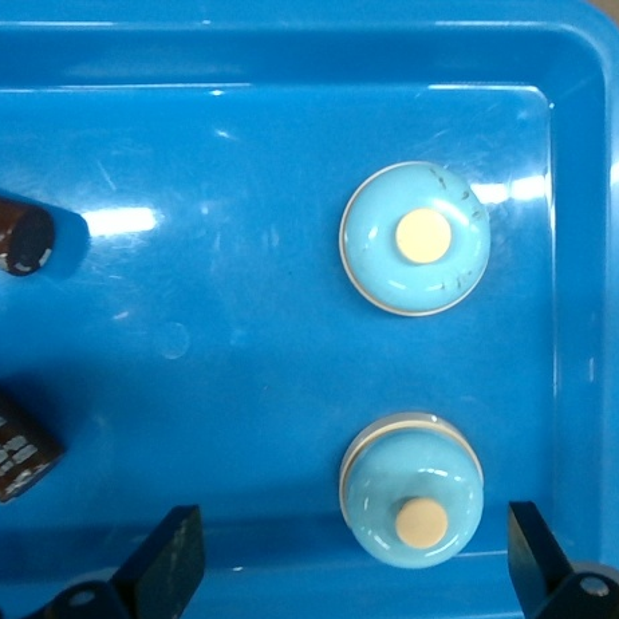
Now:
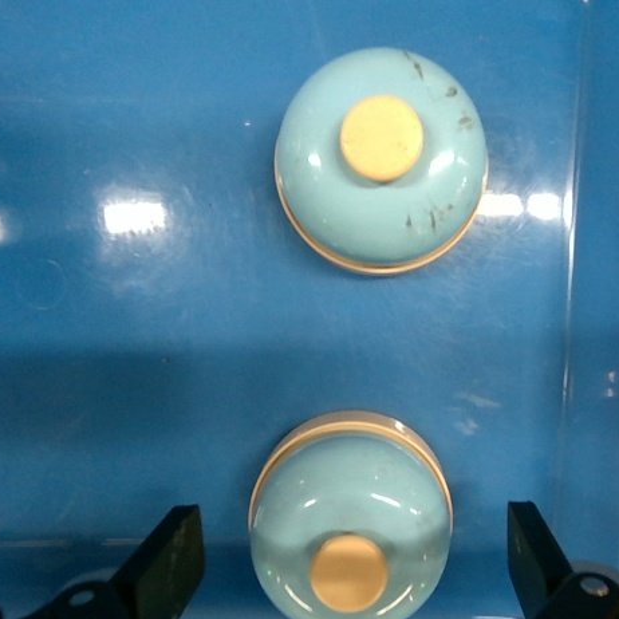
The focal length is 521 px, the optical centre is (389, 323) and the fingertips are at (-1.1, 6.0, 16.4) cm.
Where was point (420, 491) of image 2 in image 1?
[460, 464]
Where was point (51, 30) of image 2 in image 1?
[167, 156]
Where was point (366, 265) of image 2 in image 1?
[411, 311]
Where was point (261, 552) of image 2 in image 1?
[355, 515]
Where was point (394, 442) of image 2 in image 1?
[438, 433]
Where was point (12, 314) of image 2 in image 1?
[151, 362]
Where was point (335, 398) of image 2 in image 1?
[391, 404]
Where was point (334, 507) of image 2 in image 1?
[405, 481]
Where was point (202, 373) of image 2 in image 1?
[294, 394]
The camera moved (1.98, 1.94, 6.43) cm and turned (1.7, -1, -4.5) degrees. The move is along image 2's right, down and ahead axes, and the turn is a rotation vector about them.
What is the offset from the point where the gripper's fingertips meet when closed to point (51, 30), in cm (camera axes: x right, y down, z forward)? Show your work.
Same point in image 1: (167, 156)
Lens distortion: small
With the camera's turn undone = (167, 156) rotated by (-1.7, 1, 4.5) degrees = (193, 158)
Parallax in x = 193 - 51 = 142 px
Pixels from centre = 193 - 389 = -196 px
Depth = (focal length · move right - pixels from centre · move ahead) / parallax = (521 · 1.98 - (-196) · 6.43) / 142 = (1031.58 - (-1260.28)) / 142 = 2291.86 / 142 = 16.1 cm
Right of the camera ≈ -10.6 cm
Down from the camera ≈ -9.2 cm
Offset = (right, down, depth) - fingertips = (-10.6, -9.2, 16.1) - (-1.1, 6.0, 16.4) = (-9.5, -15.2, -0.3) cm
Between the fingers? no
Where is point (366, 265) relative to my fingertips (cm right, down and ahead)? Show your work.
Same point in image 1: (411, 311)
Lens distortion: small
With the camera's turn undone = (411, 311) rotated by (-1.7, 1, 4.5) degrees = (420, 329)
Parallax in y = 329 - 265 = 64 px
Pixels from centre = 329 - 323 = 6 px
Depth = (focal length · move down - pixels from centre · move ahead) / parallax = (521 · 1.94 - 6 · 6.43) / 64 = (1010.74 - 38.58) / 64 = 972.16 / 64 = 15.2 cm
Right of the camera = (x - centre x) · depth / focal length = (366 - 389) · 15.2 / 521 = -0.7 cm
Down from the camera = (y - centre y) · depth / focal length = (265 - 323) · 15.2 / 521 = -1.7 cm
Offset = (right, down, depth) - fingertips = (-0.7, -1.7, 15.2) - (-1.1, 6.0, 16.4) = (0.4, -7.7, -1.2) cm
Between the fingers? no
